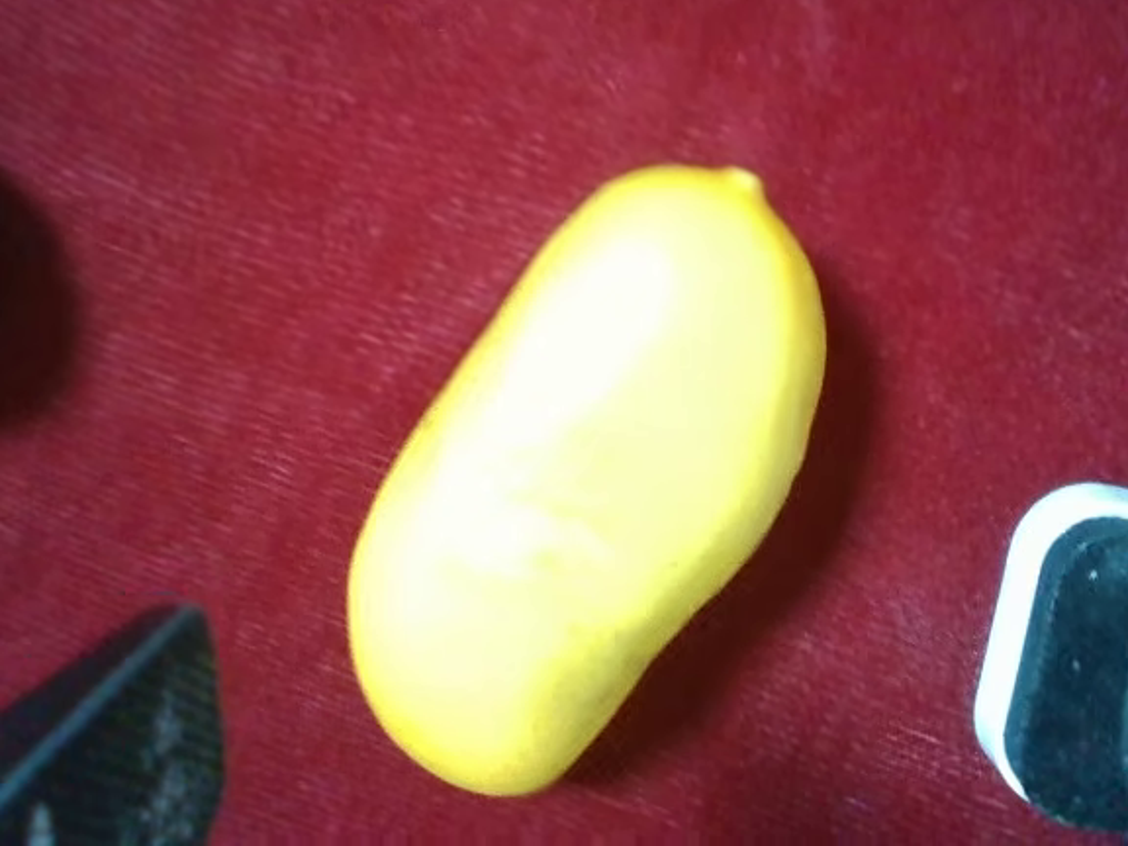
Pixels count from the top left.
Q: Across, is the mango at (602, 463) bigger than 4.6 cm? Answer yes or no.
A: Yes.
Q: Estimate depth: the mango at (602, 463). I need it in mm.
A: 185 mm.
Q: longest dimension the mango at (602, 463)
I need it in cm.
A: 11.1 cm.
